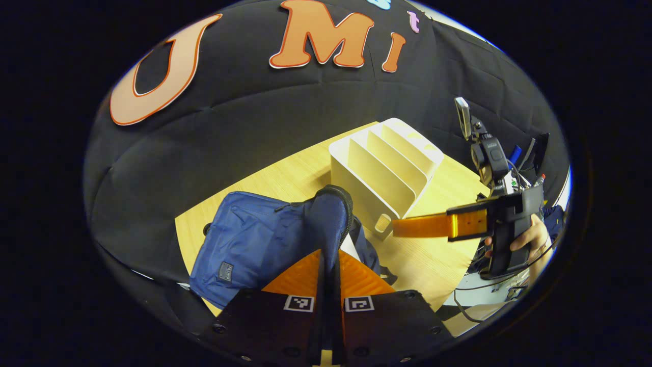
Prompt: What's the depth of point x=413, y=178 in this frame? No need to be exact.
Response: Measured from the camera, point x=413, y=178 is 43 centimeters away.

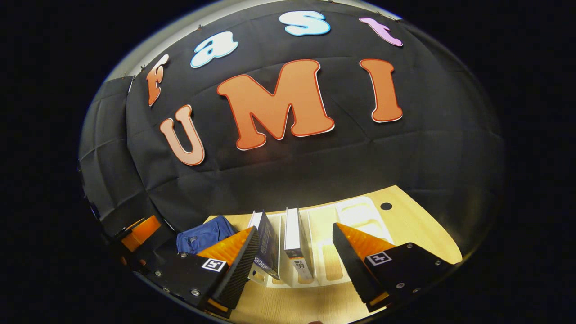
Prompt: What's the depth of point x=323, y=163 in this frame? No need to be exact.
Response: Measured from the camera, point x=323, y=163 is 59 centimeters away.

